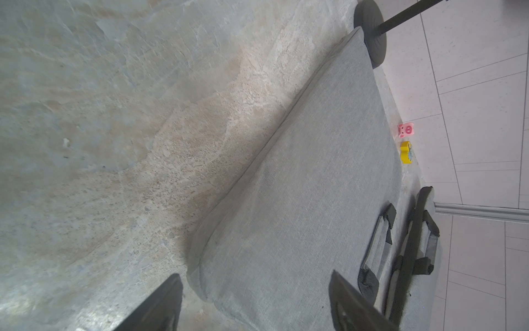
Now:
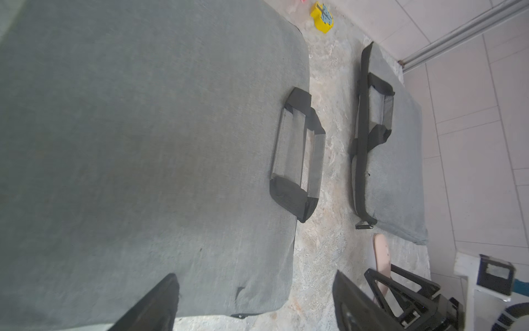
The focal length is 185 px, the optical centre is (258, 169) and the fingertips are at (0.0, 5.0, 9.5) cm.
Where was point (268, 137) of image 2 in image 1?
[370, 235]
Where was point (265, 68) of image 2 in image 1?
[382, 182]
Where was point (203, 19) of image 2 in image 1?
[368, 138]
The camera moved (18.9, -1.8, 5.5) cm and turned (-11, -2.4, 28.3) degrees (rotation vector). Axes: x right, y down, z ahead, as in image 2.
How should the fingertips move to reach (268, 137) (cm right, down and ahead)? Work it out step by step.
Match in image 1: (370, 235)
Lens distortion: small
With the camera's turn undone = (370, 235) rotated by (11, 2.4, -28.3) degrees = (388, 138)
Disparity in x = 388 - 268 = 120 px
Pixels from centre = 388 - 258 = 130 px
Depth = (focal length · move right - pixels from centre · move ahead) / disparity = (185 · 18.9 - 130 · 5.5) / 120 = (3496.5 - 715) / 120 = 2781.5 / 120 = 23.2 cm
Right of the camera ≈ 1.2 cm
Down from the camera ≈ -3.7 cm
Offset = (right, down, depth) - fingertips = (1.2, -3.7, 23.2) - (0.0, 5.0, 9.5) = (1.2, -8.7, 13.7) cm
Between the fingers? no
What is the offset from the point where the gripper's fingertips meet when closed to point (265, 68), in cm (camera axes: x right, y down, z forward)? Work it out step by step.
Match in image 1: (382, 182)
Lens distortion: small
With the camera's turn undone = (382, 182) rotated by (11, 2.4, -28.3) degrees = (380, 81)
Disparity in x = 380 - 265 = 115 px
Pixels from centre = 380 - 258 = 122 px
Depth = (focal length · move right - pixels from centre · move ahead) / disparity = (185 · 18.9 - 122 · 5.5) / 115 = (3496.5 - 671) / 115 = 2825.5 / 115 = 24.6 cm
Right of the camera ≈ 0.9 cm
Down from the camera ≈ -12.7 cm
Offset = (right, down, depth) - fingertips = (0.9, -12.7, 24.6) - (0.0, 5.0, 9.5) = (0.9, -17.7, 15.1) cm
Between the fingers? no
